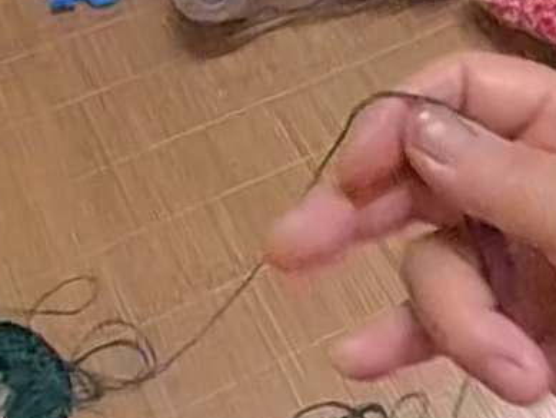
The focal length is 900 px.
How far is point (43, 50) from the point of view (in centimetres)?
68.8

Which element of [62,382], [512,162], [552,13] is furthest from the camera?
[552,13]

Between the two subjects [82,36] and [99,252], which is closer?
[99,252]

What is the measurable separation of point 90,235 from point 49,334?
0.073 meters

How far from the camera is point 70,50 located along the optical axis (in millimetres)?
686

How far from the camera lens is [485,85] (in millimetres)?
226

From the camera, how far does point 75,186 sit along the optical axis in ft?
2.052

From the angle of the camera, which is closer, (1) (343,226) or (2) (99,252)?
(1) (343,226)

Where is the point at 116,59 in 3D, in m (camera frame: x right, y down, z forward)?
(-0.121, -0.113, 0.679)

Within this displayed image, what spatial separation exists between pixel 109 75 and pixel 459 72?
48.2 centimetres

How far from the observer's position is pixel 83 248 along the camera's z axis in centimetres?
59.9

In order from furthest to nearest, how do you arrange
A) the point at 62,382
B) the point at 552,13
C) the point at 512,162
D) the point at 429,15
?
the point at 429,15
the point at 552,13
the point at 62,382
the point at 512,162

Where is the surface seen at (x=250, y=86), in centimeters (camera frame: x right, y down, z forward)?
(-2.0, -9.0, 65.7)

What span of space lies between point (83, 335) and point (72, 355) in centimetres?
1.4

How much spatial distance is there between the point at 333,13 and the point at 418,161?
0.490 m

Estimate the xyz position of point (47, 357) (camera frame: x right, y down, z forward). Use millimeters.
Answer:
(-136, 87, 551)

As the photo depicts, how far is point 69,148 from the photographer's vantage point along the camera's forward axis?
643 mm

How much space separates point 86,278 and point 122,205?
0.185 ft

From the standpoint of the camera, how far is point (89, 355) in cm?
55.8

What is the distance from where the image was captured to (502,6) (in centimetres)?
62.3

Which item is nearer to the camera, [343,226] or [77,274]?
[343,226]

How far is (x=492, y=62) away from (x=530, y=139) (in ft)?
0.073

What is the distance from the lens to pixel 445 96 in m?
0.227
